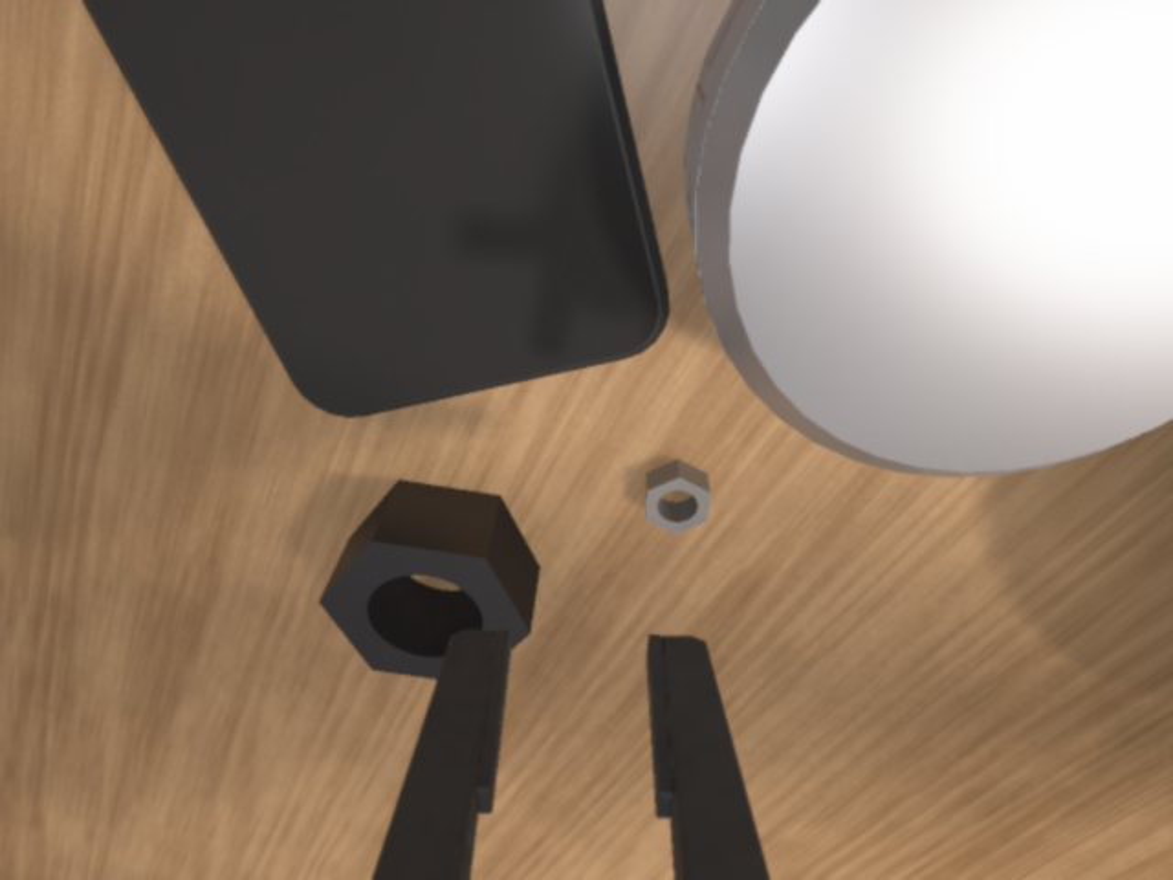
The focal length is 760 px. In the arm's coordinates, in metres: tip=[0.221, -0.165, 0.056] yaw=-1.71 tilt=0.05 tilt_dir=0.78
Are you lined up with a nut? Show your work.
Nut: at (677, 510)
Going straight down, the gripper lands at: (595, 435)
Offset right in the picture ≈ 0.018 m
Offset up in the picture ≈ -0.016 m
Picture right, in the arm's axes = (cos(yaw), sin(yaw)) = (cos(-1.71), sin(-1.71)) = (-0.139, -0.990)
Picture up, in the arm's axes = (-sin(yaw), cos(yaw)) = (0.990, -0.139)
Move = offset right × picture right + offset up × picture up = 0.018 × (-0.139, -0.990) + (-0.016) × (0.990, -0.139) = (-0.018, -0.016) m
Target = tip + move = (0.221, -0.165) + (-0.018, -0.016) = (0.203, -0.181) m
Length of the move = √((-0.018)² + (-0.016)²) = 0.024 m
Lined up (within 0.02 m)? 0.024 ≥ 0.02, so no
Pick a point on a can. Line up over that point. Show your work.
Can: at (941, 224)
Going straight down, the gripper lands at: (595, 435)
Offset right in the picture ≈ 0.042 m
Offset up in the picture ≈ 0.057 m
Picture right, in the arm's axes = (cos(yaw), sin(yaw)) = (cos(-1.71), sin(-1.71)) = (-0.139, -0.990)
Picture up, in the arm's axes = (-sin(yaw), cos(yaw)) = (0.990, -0.139)
Move = offset right × picture right + offset up × picture up = 0.042 × (-0.139, -0.990) + 0.057 × (0.990, -0.139) = (0.051, -0.050) m
Target = tip + move = (0.221, -0.165) + (0.051, -0.050) = (0.272, -0.215) m
Length of the move = √(0.051² + (-0.050)²) = 0.071 m
Lined up before the move (within 0.02 m)? 0.071 ≥ 0.02, so no
